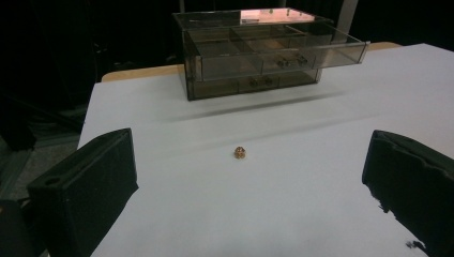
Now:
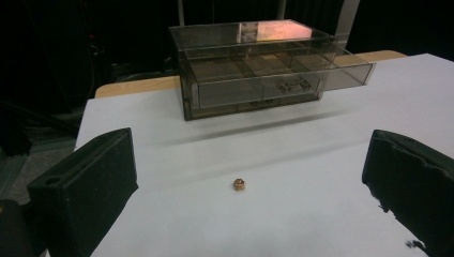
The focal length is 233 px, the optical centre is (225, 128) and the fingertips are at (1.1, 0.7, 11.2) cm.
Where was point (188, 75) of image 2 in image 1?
[192, 52]
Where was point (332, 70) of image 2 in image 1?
[328, 46]
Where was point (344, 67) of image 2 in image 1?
[339, 45]
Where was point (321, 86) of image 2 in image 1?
[318, 63]
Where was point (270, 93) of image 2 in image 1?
[269, 68]
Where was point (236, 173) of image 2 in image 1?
[237, 144]
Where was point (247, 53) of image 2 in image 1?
[248, 37]
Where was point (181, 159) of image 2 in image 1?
[184, 132]
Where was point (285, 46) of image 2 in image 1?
[284, 31]
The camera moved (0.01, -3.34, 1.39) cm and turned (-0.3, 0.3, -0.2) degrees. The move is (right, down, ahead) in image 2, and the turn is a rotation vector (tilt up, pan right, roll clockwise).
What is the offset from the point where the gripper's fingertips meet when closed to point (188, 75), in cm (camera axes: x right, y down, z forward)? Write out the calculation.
Same point in image 1: (192, 52)
Lens distortion: small
With the camera's turn undone = (192, 52) rotated by (0.3, -0.3, 0.2) degrees = (191, 50)
Disparity in y = 50 - 75 = -25 px
Pixels from centre = 50 - 128 = -78 px
Depth = (focal length * move down - pixels from centre * move ahead) / disparity = (233 * (-3.34) - (-78) * 1.39) / (-25) = (-778.22 - (-108.42)) / (-25) = -669.8 / (-25) = 26.8 cm
Right of the camera = (x - centre x) * depth / focal length = (188 - 225) * 26.8 / 233 = -4.3 cm
Down from the camera = (y - centre y) * depth / focal length = (75 - 128) * 26.8 / 233 = -6.1 cm
From the fingertips = (right, down, depth) - fingertips = (-4.3, -6.1, 26.8) - (1.1, 0.7, 11.2) = (-5.4, -6.8, 15.6) cm
Between the fingers? no
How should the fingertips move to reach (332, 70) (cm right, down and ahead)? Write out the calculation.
Same point in image 1: (328, 46)
Lens distortion: small
With the camera's turn undone = (328, 46) rotated by (0.3, -0.3, 0.2) degrees = (327, 45)
Disparity in y = 45 - 70 = -25 px
Pixels from centre = 45 - 128 = -83 px
Depth = (focal length * move down - pixels from centre * move ahead) / disparity = (233 * (-3.34) - (-83) * 1.39) / (-25) = (-778.22 - (-115.37)) / (-25) = -662.85 / (-25) = 26.5 cm
Right of the camera = (x - centre x) * depth / focal length = (332 - 225) * 26.5 / 233 = 12.2 cm
Down from the camera = (y - centre y) * depth / focal length = (70 - 128) * 26.5 / 233 = -6.6 cm
From the fingertips = (right, down, depth) - fingertips = (12.2, -6.6, 26.5) - (1.1, 0.7, 11.2) = (11.1, -7.3, 15.3) cm
Between the fingers? no
